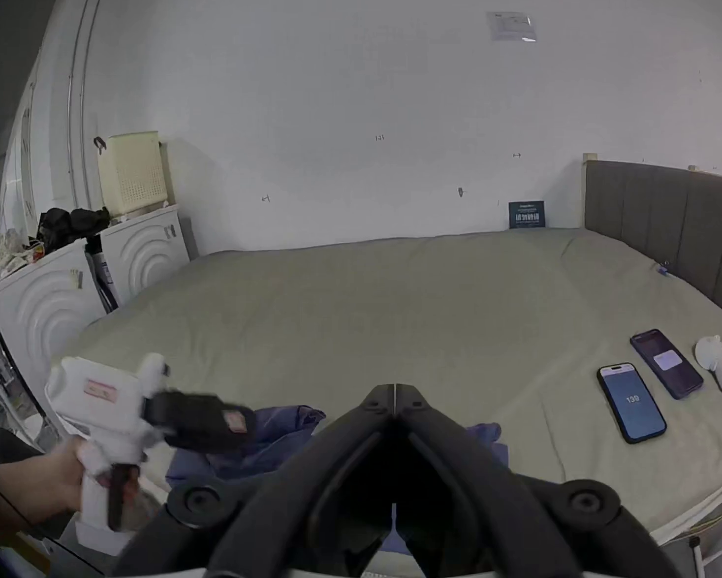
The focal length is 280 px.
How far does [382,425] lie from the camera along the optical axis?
0.272ft

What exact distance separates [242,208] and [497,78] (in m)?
1.430

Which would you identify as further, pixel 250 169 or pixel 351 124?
pixel 250 169

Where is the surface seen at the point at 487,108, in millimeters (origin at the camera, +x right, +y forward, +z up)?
(528, 942, 772)

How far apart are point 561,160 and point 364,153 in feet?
3.001

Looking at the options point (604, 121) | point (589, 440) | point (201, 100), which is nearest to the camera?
point (589, 440)

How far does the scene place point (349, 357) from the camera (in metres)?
0.507

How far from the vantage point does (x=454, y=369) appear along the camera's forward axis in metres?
0.426

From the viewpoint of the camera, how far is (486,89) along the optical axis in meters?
0.906

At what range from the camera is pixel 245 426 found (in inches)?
9.89

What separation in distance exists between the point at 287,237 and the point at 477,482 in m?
1.466

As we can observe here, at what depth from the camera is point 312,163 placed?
1.233 meters

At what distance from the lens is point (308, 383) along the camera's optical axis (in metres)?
0.458

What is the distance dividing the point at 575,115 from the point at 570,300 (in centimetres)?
100.0

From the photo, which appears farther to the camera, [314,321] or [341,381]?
[314,321]

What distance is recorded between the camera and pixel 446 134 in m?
1.041

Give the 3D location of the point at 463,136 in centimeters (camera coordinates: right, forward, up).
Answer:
(42.9, 102.6, 65.8)
